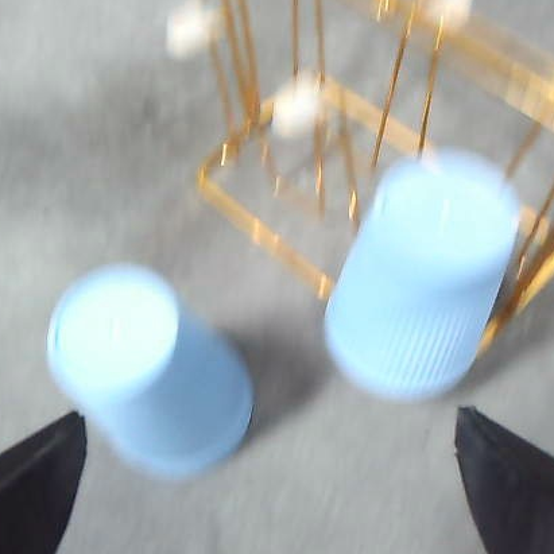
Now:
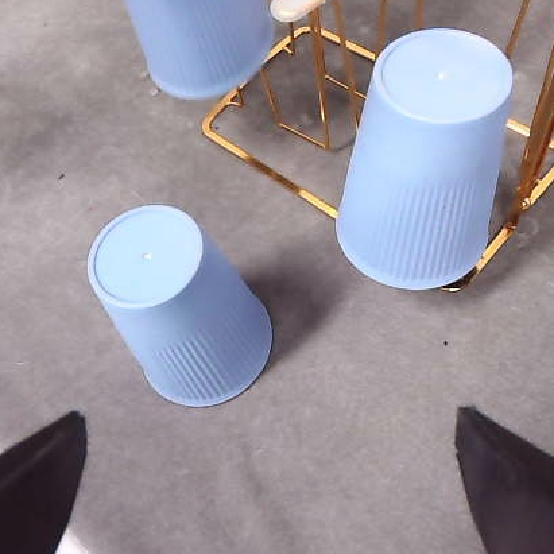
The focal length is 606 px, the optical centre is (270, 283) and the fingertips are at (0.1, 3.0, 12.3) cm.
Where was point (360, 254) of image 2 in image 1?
[350, 347]
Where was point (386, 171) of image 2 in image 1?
[379, 294]
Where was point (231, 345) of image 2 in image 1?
[206, 418]
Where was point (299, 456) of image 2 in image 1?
[269, 543]
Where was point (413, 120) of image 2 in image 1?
[410, 260]
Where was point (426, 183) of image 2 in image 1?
[421, 310]
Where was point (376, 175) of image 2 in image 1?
[369, 294]
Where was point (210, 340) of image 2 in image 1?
[183, 414]
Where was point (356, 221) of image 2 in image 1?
[346, 321]
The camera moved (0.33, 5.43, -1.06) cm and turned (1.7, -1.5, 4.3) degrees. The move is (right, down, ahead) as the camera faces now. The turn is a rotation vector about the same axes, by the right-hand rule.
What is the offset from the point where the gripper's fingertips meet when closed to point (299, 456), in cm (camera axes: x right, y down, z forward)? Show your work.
In image 1: (269, 543)
Lens distortion: small
Corrected for the turn = (269, 543) rotated by (-1.7, 1.5, -4.3) degrees = (305, 563)
Disparity in y = 563 - 456 = 107 px
Pixels from centre = 563 - 283 = 280 px
Depth = (focal length · move down - pixels from centre · move ahead) / disparity = (606 · 5.43 - 280 · (-1.06)) / 107 = (3290.58 - (-296.8)) / 107 = 3587.38 / 107 = 33.5 cm
Right of the camera = (x - centre x) · depth / focal length = (299 - 270) · 33.5 / 606 = 1.6 cm
Down from the camera = (y - centre y) · depth / focal length = (456 - 283) · 33.5 / 606 = 9.6 cm
From the fingertips = (right, down, depth) - fingertips = (1.6, 9.6, 33.5) - (0.1, 3.0, 12.3) = (1.5, 6.6, 21.2) cm
Would closing now pinch that exact spot? no
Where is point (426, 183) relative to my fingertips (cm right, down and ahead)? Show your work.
In image 1: (421, 310)
Lens distortion: small
Corrected for the turn = (421, 310) rotated by (-1.7, 1.5, -4.3) degrees = (440, 316)
Disparity in y = 316 - 183 = 133 px
Pixels from centre = 316 - 283 = 33 px
Depth = (focal length · move down - pixels from centre · move ahead) / disparity = (606 · 5.43 - 33 · (-1.06)) / 133 = (3290.58 - (-34.98)) / 133 = 3325.56 / 133 = 25.0 cm
Right of the camera = (x - centre x) · depth / focal length = (426 - 270) · 25.0 / 606 = 6.4 cm
Down from the camera = (y - centre y) · depth / focal length = (183 - 283) · 25.0 / 606 = -4.1 cm
From the fingertips = (right, down, depth) - fingertips = (6.4, -4.1, 25.0) - (0.1, 3.0, 12.3) = (6.3, -7.1, 12.7) cm
Would closing now pinch that exact spot? no
